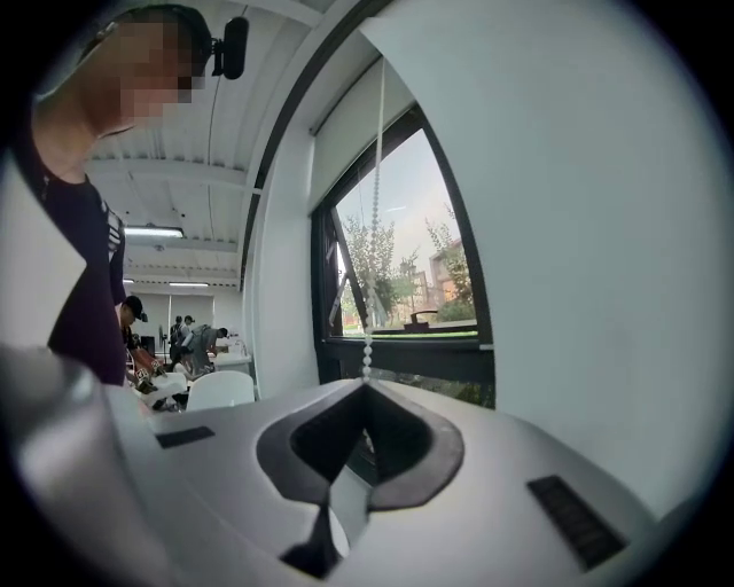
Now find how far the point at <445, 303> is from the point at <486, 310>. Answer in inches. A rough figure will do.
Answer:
Roughly 12 in
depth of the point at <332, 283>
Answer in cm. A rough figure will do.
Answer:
Roughly 89 cm
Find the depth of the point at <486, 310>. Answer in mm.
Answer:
Roughly 290 mm
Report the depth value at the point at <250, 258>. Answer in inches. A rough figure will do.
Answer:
Roughly 115 in
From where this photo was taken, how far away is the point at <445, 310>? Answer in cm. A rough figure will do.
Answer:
Roughly 59 cm
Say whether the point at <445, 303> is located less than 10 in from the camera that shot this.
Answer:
No
